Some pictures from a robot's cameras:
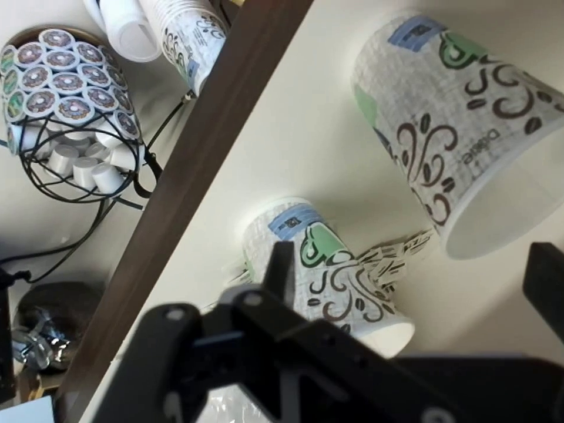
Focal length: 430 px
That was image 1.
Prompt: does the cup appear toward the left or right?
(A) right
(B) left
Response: A

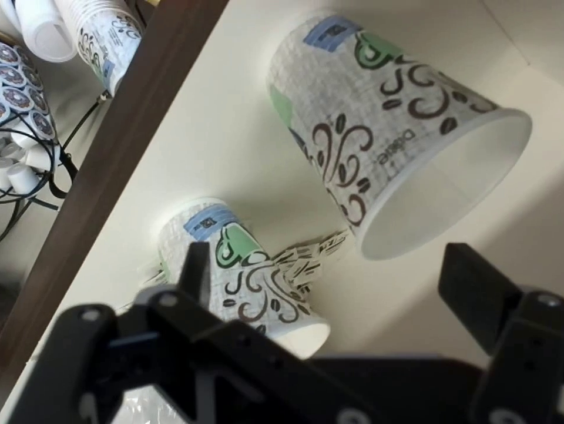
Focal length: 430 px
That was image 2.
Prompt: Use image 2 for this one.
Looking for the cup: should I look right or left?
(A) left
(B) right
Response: B

